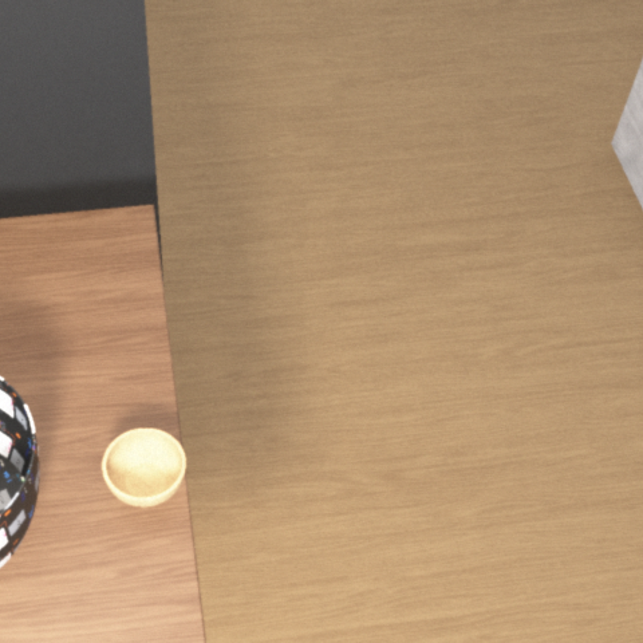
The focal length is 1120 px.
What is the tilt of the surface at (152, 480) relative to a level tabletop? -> roughly 0°
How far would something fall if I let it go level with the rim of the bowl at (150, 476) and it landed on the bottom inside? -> roughly 0.034 m
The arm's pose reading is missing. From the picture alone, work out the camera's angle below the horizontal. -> roughly 52°
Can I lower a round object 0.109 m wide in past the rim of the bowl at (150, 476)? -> nope
